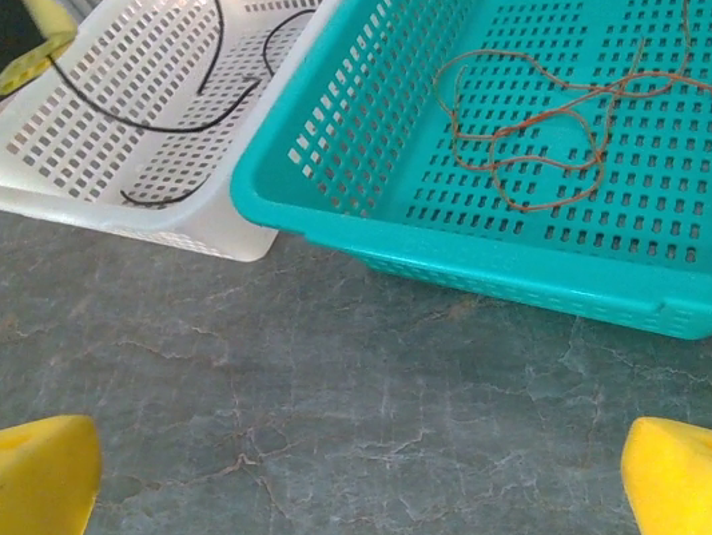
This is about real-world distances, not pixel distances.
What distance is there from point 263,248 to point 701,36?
32.7cm

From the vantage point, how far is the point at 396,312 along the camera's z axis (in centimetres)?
31.5

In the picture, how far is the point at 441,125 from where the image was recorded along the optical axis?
377 mm

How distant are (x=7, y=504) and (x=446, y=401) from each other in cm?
22.8

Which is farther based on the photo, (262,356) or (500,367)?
(262,356)

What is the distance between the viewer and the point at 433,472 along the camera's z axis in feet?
0.859

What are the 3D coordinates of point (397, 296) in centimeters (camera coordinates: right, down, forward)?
(2.5, 1.7, 32.0)

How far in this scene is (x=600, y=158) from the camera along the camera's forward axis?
0.314m

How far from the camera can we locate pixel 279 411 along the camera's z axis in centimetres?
30.8

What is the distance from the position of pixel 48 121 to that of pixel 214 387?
0.888 feet

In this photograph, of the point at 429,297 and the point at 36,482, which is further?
the point at 429,297

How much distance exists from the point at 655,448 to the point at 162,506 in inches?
11.43

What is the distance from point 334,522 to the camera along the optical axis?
0.872 ft

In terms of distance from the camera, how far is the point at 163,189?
449 millimetres

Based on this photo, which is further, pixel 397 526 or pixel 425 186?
pixel 425 186

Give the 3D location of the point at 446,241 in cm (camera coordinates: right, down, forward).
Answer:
(3.5, -1.0, 20.1)

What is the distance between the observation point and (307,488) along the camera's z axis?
27.9 cm
